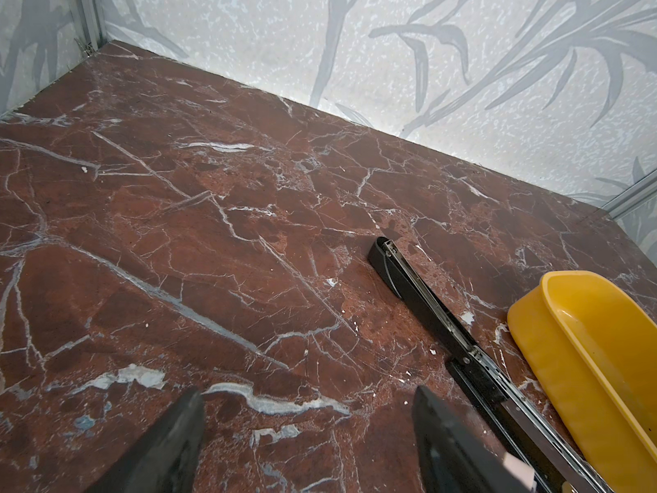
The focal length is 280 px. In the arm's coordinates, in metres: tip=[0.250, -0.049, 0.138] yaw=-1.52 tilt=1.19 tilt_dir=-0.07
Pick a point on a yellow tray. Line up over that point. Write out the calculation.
Yellow tray: pixel (635, 438)
Where the gripper would land: (245, 453)
Error right in the image: about 0.309 m
Error up in the image: about 0.010 m
Image right, in the arm's axes = (cos(yaw), sin(yaw)) = (cos(-1.52), sin(-1.52)) = (0.051, -0.999)
Image up, in the arm's axes = (-sin(yaw), cos(yaw)) = (0.999, 0.051)
Move = error right * image right + error up * image up = 0.309 * (0.051, -0.999) + 0.010 * (0.999, 0.051) = (0.026, -0.308) m
Goal = tip + move = (0.250, -0.049) + (0.026, -0.308) = (0.276, -0.357) m
Distance to move = sqrt(0.026^2 + (-0.308)^2) = 0.309 m
Already lined up (within 0.02 m)? 0.309 >= 0.02, so no
